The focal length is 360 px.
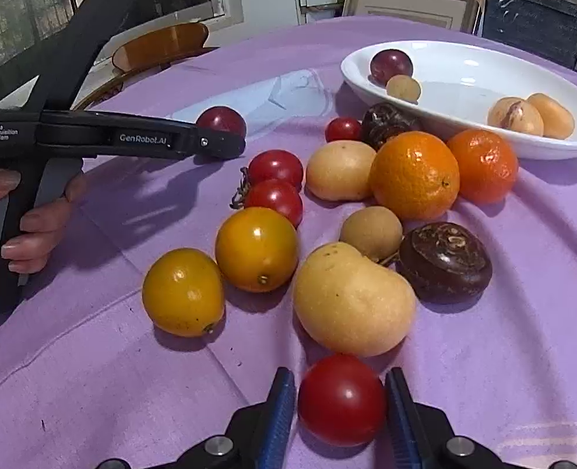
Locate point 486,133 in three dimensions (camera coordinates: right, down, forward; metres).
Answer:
(0.114, -0.064, 0.183)

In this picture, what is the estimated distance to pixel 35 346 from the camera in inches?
6.52

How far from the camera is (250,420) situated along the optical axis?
3.41 inches

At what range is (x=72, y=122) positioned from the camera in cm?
14.9

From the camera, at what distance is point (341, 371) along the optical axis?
106 mm

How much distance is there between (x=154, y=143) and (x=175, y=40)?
0.999 m

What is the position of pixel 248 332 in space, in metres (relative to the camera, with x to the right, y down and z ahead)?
(-0.018, 0.043, 0.155)

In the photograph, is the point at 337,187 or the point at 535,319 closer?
the point at 535,319

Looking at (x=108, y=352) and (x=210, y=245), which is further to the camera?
(x=210, y=245)

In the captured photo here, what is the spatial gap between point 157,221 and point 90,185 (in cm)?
12.0

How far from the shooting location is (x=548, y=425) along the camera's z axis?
0.320ft

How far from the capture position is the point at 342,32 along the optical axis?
0.575m

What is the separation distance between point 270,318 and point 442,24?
1460 mm

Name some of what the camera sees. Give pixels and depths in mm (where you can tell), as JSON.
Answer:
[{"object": "small tan round fruit", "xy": [370, 233], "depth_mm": 164}, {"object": "white oval dish", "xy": [546, 139]}, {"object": "dark brown wrinkled fruit", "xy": [443, 262], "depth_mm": 144}, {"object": "red cherry tomato", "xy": [342, 399], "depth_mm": 100}, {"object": "pale yellow pear", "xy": [351, 300], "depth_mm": 120}]

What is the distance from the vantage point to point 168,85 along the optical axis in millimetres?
475

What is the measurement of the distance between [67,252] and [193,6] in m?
1.470

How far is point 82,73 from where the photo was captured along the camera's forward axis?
6.13 inches

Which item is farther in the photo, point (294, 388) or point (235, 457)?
point (294, 388)
